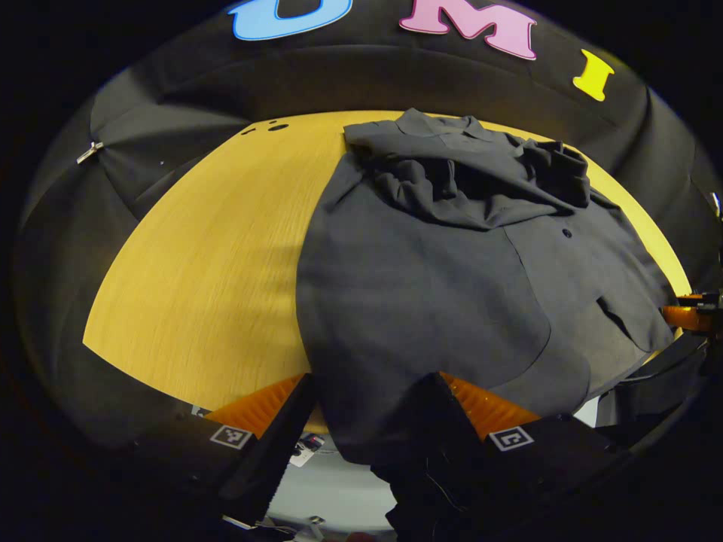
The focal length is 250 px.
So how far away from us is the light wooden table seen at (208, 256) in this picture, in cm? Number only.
21.0

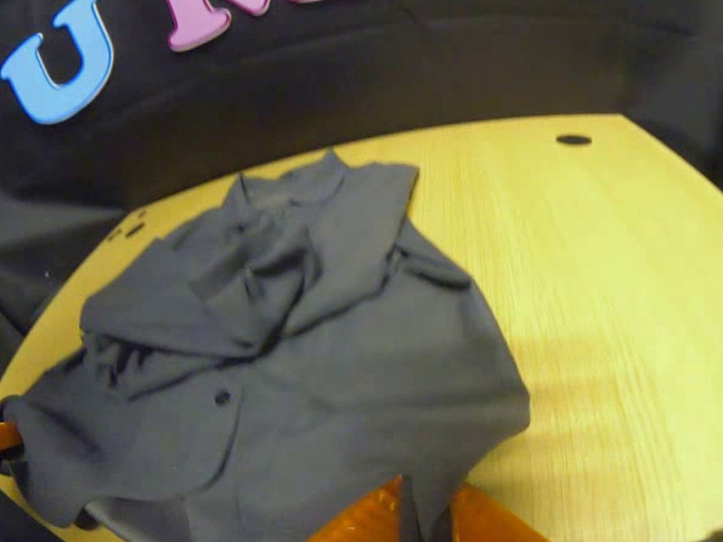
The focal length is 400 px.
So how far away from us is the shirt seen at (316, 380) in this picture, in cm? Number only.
27.5

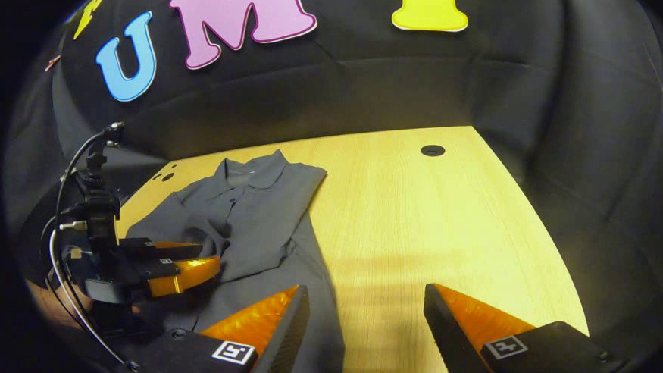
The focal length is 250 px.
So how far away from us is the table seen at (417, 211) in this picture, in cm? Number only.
36.6

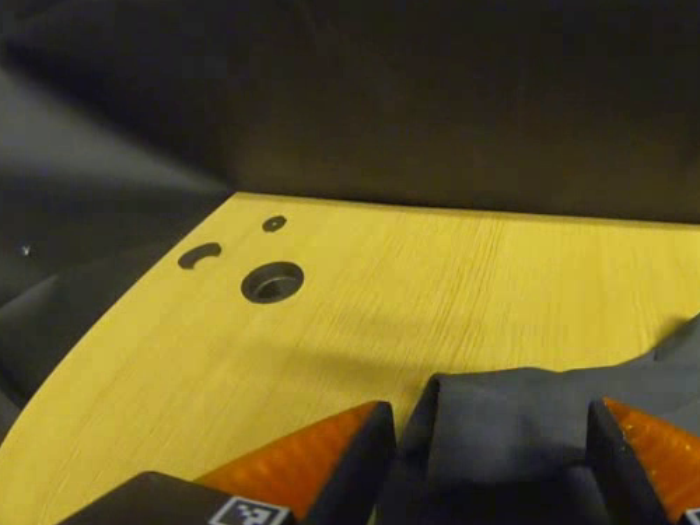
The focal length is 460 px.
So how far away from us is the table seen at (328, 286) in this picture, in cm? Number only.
34.2

